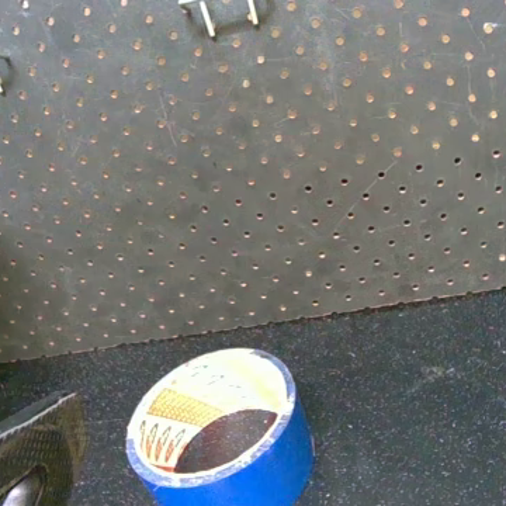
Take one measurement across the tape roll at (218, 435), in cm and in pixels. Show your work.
Real size: about 9.9 cm
Edge pixels: (128, 427), (308, 427)
Size in pixels = 308 - 128 = 180 px
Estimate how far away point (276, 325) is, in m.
0.368
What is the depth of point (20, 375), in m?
0.389
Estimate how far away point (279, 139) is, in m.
0.312
